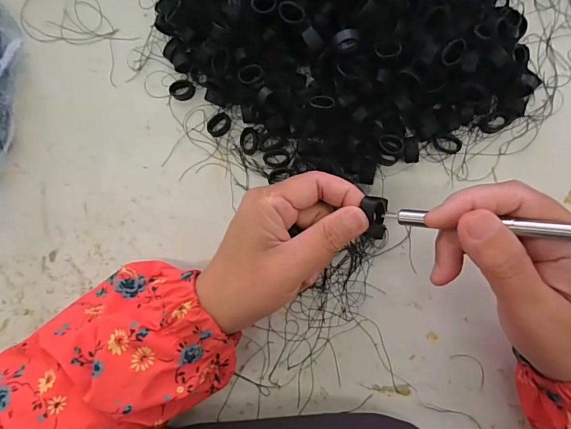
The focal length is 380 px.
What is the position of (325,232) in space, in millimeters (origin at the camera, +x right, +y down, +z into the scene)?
(24, 11, 229)

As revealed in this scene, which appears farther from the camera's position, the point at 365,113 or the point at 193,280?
the point at 365,113

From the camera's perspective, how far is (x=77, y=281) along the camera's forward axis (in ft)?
1.046

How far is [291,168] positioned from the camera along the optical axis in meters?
0.310

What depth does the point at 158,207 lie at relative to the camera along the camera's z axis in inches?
12.76

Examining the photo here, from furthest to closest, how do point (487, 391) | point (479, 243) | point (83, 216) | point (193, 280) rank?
1. point (83, 216)
2. point (487, 391)
3. point (193, 280)
4. point (479, 243)

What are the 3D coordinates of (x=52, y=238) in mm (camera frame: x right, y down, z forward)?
(-203, 21, 327)

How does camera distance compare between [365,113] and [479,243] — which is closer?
[479,243]

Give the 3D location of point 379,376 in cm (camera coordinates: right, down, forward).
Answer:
(7.2, 12.5, 29.0)

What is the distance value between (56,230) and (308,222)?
0.754ft

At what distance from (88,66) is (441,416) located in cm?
41.7

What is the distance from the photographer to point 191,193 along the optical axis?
0.322 metres

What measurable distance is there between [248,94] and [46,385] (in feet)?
0.820

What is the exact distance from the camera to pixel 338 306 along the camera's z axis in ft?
0.977

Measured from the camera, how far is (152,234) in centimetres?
32.0

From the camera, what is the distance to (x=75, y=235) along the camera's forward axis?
32.7 centimetres

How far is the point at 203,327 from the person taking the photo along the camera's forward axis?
22.5cm

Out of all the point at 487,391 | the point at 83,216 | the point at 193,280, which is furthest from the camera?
the point at 83,216

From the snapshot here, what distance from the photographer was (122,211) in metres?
0.325

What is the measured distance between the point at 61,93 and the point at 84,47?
47mm

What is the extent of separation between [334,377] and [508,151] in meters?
0.224

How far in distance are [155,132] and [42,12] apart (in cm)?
16.2

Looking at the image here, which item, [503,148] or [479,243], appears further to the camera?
[503,148]
